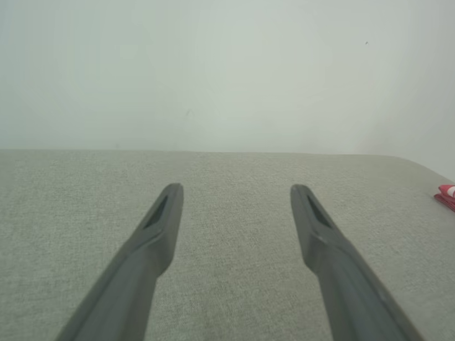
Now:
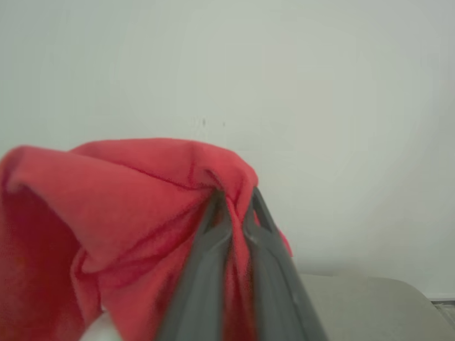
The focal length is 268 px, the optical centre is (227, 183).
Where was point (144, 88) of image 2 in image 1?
out of view
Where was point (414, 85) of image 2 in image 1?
out of view
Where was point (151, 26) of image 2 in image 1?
out of view
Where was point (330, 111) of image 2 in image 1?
out of view
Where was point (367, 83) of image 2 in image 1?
out of view
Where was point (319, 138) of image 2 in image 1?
out of view
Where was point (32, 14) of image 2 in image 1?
out of view
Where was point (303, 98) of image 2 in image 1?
out of view
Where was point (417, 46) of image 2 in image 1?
out of view
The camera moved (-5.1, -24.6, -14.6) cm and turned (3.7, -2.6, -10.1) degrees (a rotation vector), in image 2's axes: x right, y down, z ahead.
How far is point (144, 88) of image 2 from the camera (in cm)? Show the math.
Same point in image 1: out of view, so can't triangulate
Depth by eye ~ 44.3 cm
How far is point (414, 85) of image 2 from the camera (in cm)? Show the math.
Same point in image 1: out of view, so can't triangulate
Depth by eye ~ 56.9 cm
